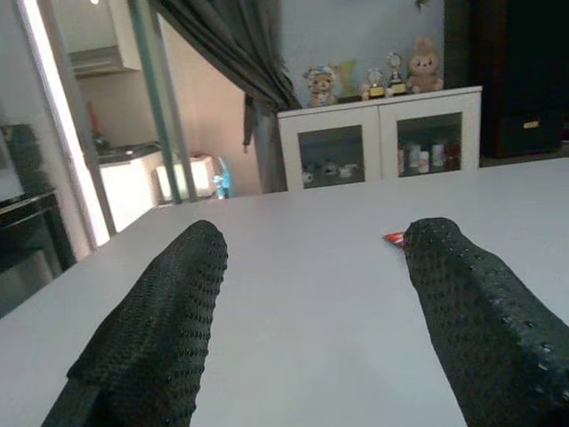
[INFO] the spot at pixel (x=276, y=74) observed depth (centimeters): 139.4
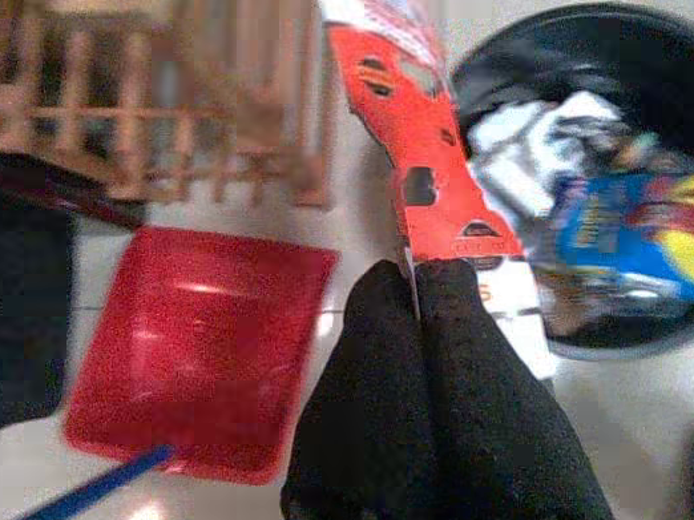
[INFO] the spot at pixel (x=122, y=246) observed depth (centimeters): 70.3
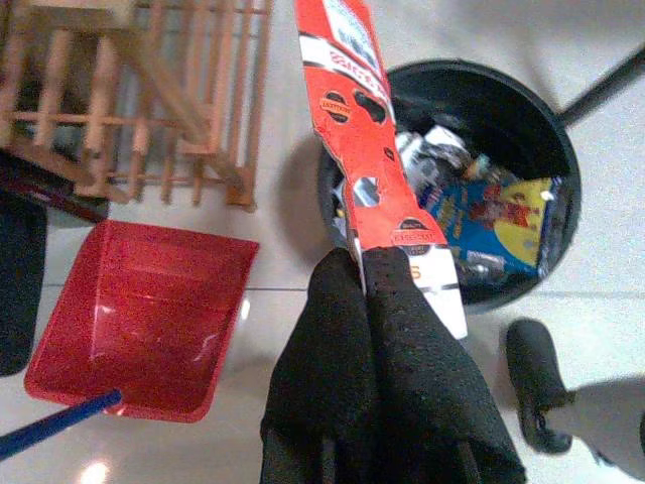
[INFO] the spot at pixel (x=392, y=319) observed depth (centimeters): 6.7
